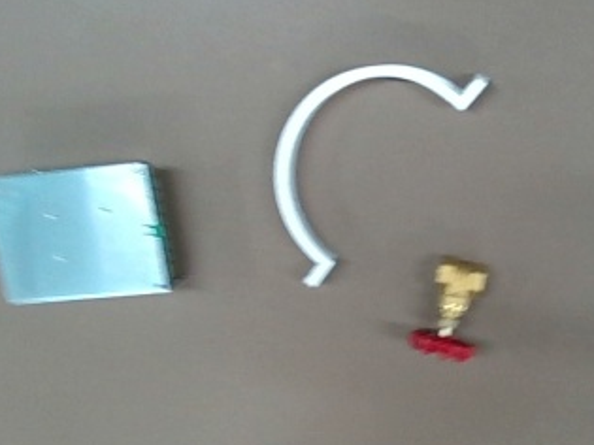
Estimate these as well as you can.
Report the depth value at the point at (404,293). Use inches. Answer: about 22.4 inches
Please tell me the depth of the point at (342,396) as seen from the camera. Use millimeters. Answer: about 597 millimeters
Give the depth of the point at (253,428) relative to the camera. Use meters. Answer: about 0.619 meters
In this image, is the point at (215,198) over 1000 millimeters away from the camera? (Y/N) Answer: N
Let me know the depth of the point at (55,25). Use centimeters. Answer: about 57.7 centimeters
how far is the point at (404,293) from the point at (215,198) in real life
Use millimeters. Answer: about 164 millimeters
